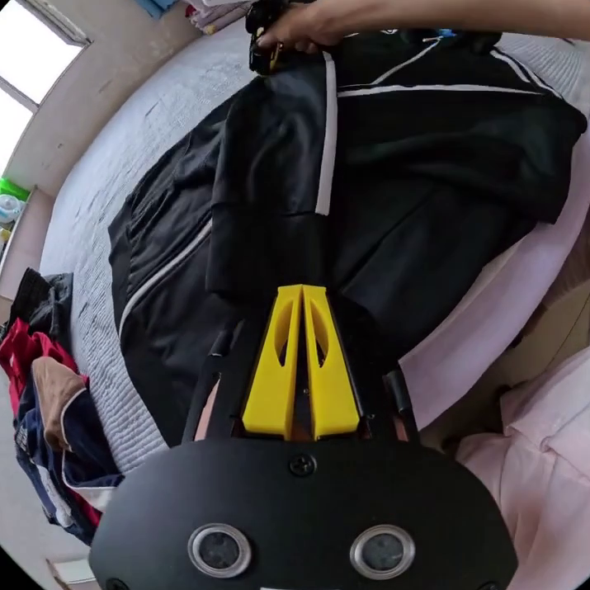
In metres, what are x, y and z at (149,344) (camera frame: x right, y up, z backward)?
(-0.174, -0.060, -0.245)

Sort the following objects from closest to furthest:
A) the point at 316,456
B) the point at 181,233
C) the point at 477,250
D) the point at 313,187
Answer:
the point at 316,456 → the point at 477,250 → the point at 313,187 → the point at 181,233

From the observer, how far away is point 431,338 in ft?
0.533

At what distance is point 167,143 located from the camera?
0.434m

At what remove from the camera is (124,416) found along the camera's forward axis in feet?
0.863

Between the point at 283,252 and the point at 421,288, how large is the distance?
116 millimetres

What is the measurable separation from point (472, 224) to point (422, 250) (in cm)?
4.8

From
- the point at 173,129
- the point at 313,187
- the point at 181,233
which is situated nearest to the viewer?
the point at 313,187

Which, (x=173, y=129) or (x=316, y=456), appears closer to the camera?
(x=316, y=456)

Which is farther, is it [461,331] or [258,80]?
[258,80]

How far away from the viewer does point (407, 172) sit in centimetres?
16.8

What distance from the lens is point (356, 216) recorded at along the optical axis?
0.183 metres

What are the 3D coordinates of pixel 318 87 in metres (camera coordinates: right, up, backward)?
(0.027, 0.263, -0.221)

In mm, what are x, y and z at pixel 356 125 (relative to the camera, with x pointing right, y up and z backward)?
(62, 177, -197)

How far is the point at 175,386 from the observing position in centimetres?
22.2

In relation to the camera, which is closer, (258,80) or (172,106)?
(258,80)

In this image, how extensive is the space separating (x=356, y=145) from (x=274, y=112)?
142 mm

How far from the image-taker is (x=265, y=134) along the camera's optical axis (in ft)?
0.777

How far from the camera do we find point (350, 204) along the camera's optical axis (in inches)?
7.39

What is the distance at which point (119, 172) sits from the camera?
545 mm

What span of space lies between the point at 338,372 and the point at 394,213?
14.5 cm

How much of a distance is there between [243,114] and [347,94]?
0.145 meters

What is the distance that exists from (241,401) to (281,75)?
1.447ft
